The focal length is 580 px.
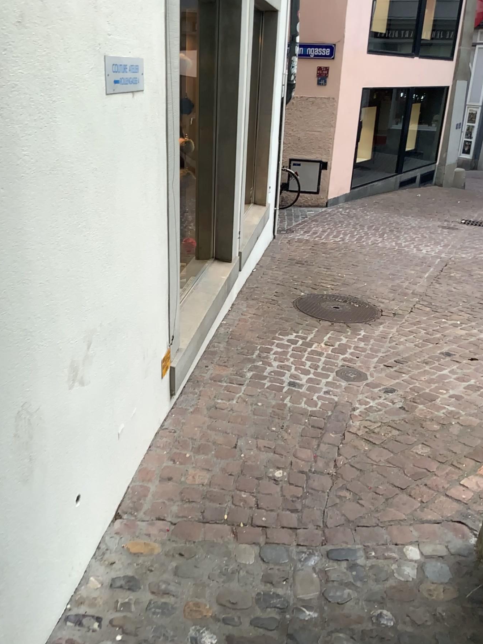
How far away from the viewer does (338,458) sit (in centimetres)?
272

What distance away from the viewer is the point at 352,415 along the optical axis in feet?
10.2

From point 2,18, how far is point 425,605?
204 centimetres

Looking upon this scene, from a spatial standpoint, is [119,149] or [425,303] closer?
[119,149]

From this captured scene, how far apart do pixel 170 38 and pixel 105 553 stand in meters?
1.96

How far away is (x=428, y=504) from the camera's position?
94.5 inches

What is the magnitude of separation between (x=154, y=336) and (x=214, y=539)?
3.12 feet

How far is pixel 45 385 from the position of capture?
1.54 m

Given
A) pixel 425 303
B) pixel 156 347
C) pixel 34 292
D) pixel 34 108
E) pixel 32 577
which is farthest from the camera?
pixel 425 303

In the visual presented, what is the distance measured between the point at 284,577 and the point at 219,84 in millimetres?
3300

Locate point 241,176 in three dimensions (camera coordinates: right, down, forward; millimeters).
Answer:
(-3, -1106, 4357)

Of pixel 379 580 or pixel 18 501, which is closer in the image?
pixel 18 501

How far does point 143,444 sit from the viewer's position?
2.61 metres

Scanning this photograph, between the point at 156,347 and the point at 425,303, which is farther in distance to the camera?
the point at 425,303

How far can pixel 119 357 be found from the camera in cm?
211

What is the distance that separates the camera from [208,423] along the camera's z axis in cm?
293

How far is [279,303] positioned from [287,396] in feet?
5.26

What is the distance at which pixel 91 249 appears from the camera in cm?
176

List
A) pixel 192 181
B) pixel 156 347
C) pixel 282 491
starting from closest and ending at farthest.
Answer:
pixel 282 491 → pixel 156 347 → pixel 192 181

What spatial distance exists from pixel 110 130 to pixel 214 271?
252 cm

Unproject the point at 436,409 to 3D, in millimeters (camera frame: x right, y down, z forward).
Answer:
(1060, 477, 3161)

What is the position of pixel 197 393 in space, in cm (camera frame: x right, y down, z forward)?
(-24, 40, 321)

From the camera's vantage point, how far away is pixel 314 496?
2.46m
